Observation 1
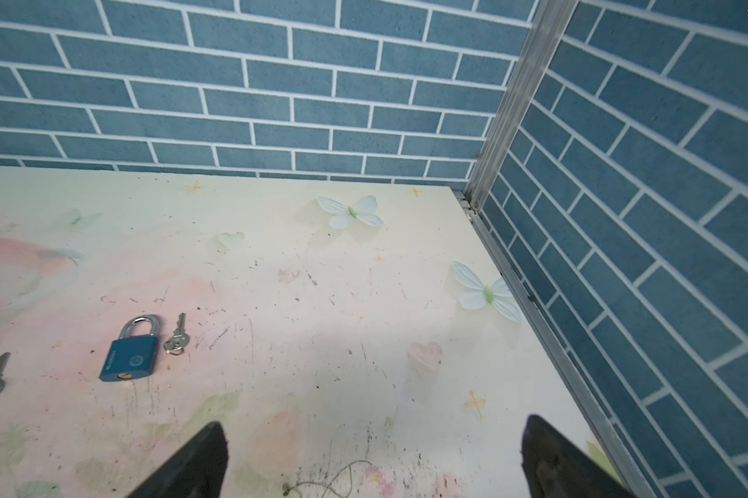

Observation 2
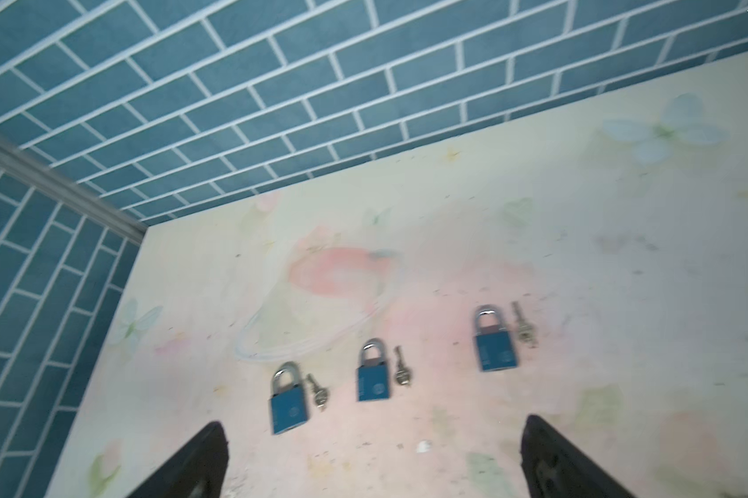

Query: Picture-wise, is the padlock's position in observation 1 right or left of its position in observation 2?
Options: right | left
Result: left
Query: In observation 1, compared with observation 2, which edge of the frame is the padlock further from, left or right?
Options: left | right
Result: right
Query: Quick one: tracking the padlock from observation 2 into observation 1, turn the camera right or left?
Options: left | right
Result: left
